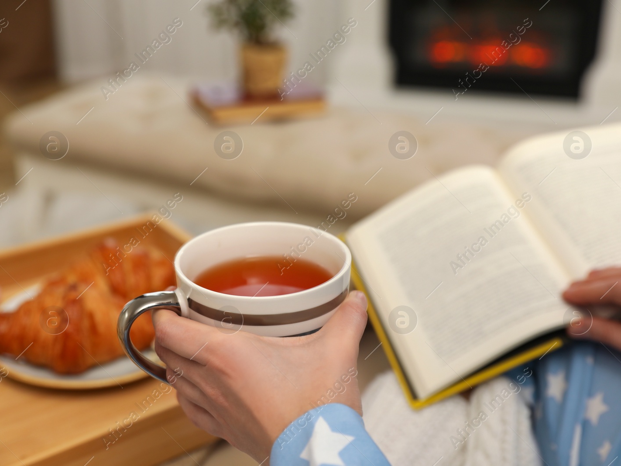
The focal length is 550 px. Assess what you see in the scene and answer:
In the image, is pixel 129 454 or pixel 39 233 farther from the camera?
pixel 39 233

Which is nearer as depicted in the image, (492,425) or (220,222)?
(492,425)

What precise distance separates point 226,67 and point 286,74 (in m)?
0.53

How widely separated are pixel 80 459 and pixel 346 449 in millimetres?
259

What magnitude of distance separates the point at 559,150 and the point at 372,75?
6.38 feet

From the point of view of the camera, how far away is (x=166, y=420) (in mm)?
486

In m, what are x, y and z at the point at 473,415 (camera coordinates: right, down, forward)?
(0.16, 0.18, 0.54)

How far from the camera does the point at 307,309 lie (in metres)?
0.35

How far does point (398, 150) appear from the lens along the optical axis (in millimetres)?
1225

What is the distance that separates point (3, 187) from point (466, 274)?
79.6 inches

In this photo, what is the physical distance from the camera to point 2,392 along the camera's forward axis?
1.74 ft

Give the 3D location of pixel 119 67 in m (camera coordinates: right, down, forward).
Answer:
(-1.15, -1.00, 3.36)

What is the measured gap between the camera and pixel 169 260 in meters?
0.69

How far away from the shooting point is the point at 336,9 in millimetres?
2874

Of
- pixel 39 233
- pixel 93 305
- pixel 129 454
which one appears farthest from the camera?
pixel 39 233

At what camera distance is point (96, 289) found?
1.92 ft

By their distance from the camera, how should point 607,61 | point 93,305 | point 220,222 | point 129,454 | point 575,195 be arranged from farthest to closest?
point 607,61
point 220,222
point 575,195
point 93,305
point 129,454

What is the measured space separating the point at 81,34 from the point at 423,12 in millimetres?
2066

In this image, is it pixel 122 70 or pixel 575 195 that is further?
pixel 122 70

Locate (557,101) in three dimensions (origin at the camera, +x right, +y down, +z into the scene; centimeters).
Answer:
(106, -56, 237)

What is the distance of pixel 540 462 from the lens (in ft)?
1.69

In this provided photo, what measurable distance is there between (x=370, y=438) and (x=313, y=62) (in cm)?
283

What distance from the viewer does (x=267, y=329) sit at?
345 mm
